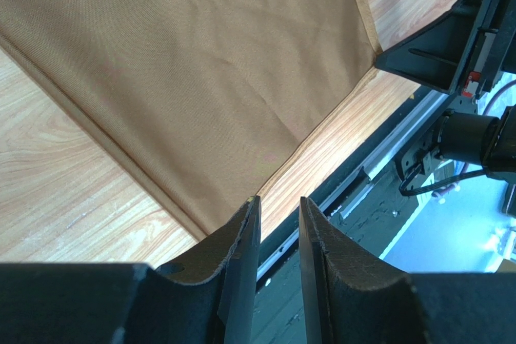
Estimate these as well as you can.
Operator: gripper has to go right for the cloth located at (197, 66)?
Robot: Nope.
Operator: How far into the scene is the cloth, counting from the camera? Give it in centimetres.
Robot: 22.1 centimetres.
